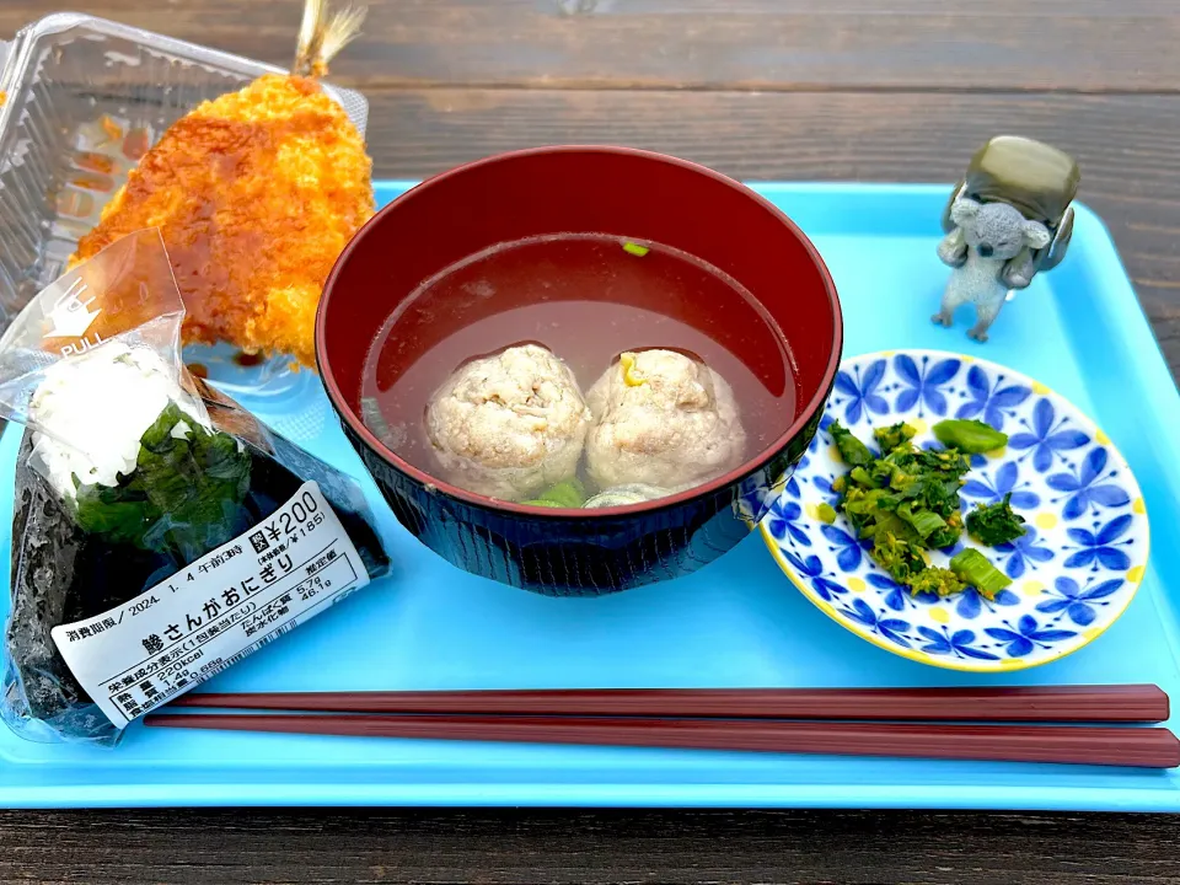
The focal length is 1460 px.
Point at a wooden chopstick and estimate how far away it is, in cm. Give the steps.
Pixel: (729, 700)
Opposite edges: (169, 707), (1164, 707)
Size in the image = 1164 - 169 = 995 px
Physical size ~ 22.2 cm
Depth = focal length * physical size / size in the image = 1460 * 22.2 / 995 = 32.6 cm
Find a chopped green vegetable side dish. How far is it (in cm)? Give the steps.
Pixel: (921, 504)
Opposite edges: (837, 423), (1002, 588)
Size in the image = sqrt((1002 - 837)**2 + (588 - 423)**2) = 233 px
Physical size ~ 5.6 cm
Depth = focal length * physical size / size in the image = 1460 * 5.6 / 233 = 35.1 cm
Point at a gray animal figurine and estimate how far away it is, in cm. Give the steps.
Pixel: (1006, 224)
Opposite edges: (949, 325), (1042, 143)
Size in the image = sqrt((1042 - 949)**2 + (325 - 143)**2) = 204 px
Physical size ~ 5.2 cm
Depth = focal length * physical size / size in the image = 1460 * 5.2 / 204 = 37.2 cm
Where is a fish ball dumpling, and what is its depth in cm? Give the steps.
Pixel: (509, 423)
Opposite edges: (434, 452), (582, 395)
Size in the image = sqrt((582 - 434)**2 + (452 - 395)**2) = 159 px
Physical size ~ 3.5 cm
Depth = focal length * physical size / size in the image = 1460 * 3.5 / 159 = 32.1 cm
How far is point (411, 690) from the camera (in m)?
0.333
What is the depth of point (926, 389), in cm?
37.7
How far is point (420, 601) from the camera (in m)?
0.348
